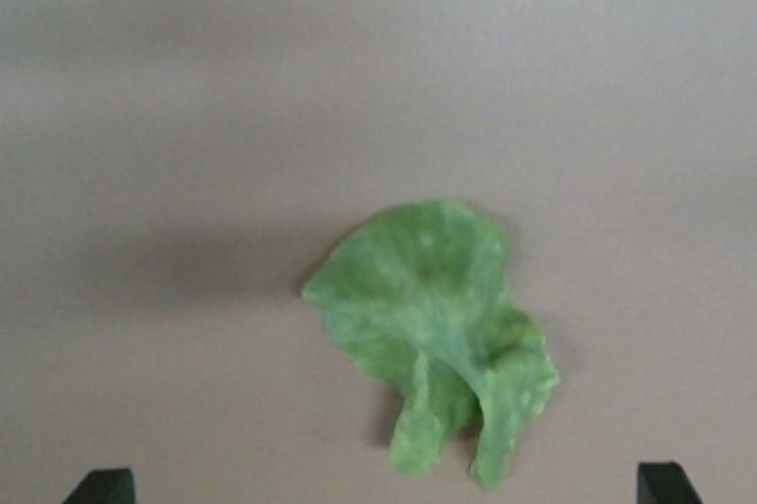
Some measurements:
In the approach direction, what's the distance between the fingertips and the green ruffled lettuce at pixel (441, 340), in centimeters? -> 16.7 cm in the pointing direction.
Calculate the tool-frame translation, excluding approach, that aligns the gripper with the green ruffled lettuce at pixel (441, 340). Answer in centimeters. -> Shift 1.1 cm right and 2.7 cm down.
